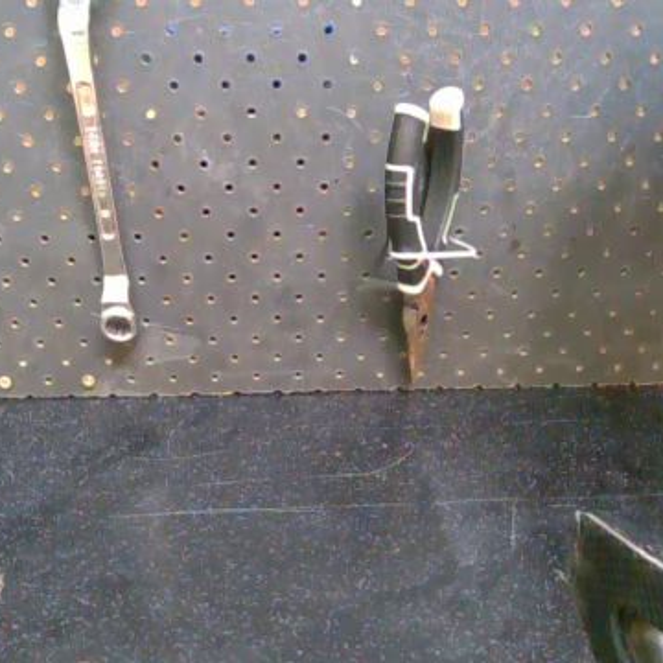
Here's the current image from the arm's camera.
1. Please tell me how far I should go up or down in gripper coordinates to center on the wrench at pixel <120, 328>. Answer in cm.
8.2 down
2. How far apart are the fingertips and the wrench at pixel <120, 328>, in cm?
27.6
